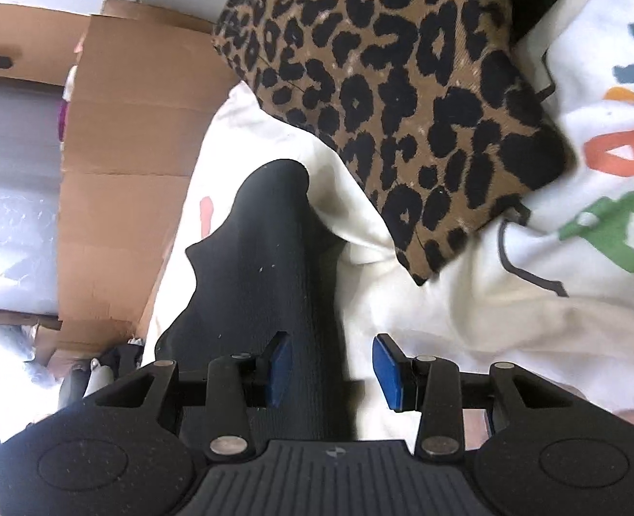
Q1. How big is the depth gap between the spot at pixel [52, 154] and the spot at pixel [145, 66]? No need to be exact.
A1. 0.21 m

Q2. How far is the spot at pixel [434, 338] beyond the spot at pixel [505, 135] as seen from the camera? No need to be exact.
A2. 0.05 m

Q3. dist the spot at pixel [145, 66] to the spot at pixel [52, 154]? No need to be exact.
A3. 0.39 m

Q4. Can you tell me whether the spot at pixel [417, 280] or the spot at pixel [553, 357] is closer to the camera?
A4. the spot at pixel [553, 357]

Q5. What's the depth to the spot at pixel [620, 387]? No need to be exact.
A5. 0.10 m

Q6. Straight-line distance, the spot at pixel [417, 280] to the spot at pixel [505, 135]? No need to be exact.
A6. 0.08 m

